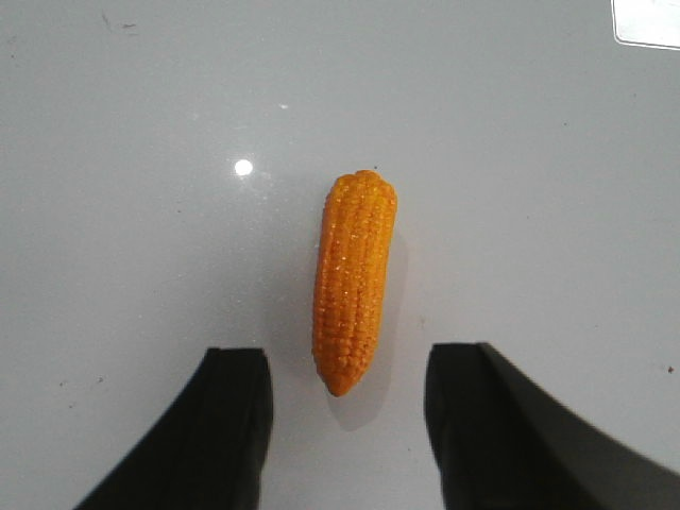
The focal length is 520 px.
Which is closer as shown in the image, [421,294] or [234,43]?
[421,294]

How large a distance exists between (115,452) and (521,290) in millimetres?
264

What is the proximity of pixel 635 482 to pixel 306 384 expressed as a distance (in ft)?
0.858

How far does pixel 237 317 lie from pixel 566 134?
26.8cm

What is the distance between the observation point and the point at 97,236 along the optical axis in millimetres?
354

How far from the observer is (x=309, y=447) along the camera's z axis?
0.303m

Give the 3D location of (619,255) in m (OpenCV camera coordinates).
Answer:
(0.186, 0.008, 0.347)

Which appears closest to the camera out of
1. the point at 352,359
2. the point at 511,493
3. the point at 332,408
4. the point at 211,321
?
the point at 511,493

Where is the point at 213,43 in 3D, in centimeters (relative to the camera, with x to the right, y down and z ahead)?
(-9.9, -15.9, 42.0)

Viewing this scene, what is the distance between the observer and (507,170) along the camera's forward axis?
0.373 meters

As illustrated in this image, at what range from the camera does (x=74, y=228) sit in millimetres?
356

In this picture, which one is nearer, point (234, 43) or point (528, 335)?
point (528, 335)

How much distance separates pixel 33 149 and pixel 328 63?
0.227 metres

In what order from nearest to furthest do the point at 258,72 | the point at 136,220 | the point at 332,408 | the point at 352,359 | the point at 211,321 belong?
the point at 352,359, the point at 332,408, the point at 211,321, the point at 136,220, the point at 258,72

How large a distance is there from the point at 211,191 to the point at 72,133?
116mm

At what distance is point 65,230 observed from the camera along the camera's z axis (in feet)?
1.168

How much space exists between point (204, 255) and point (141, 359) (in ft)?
0.247

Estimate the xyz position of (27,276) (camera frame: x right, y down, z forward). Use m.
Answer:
(-0.201, 0.022, 0.343)

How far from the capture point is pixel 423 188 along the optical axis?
36.8 centimetres

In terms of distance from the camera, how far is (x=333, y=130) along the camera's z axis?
15.25 inches

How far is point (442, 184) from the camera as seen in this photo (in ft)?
1.210

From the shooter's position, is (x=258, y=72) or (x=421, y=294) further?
(x=258, y=72)

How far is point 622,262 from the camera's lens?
13.57 inches
